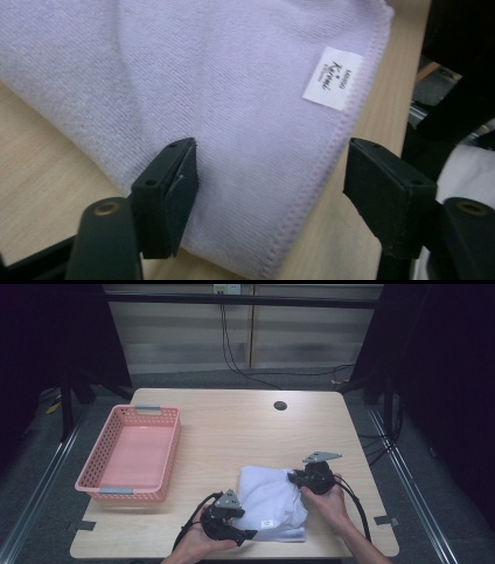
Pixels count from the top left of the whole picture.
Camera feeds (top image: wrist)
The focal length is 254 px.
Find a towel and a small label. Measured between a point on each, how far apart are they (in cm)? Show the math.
Towel: at (234, 88), depth ≈ 14.3 cm
Small label: at (332, 78), depth ≈ 16.1 cm
Gap across the image ≈ 6.2 cm
Depth gap = 16.1 - 14.3 = 1.8 cm
Total distance = √(gap across the image² + depth gap²) = √(6.2² + 1.8²) = 6.5 cm
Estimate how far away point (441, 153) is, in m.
0.236
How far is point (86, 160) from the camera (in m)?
0.106
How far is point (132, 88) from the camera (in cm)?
11.7
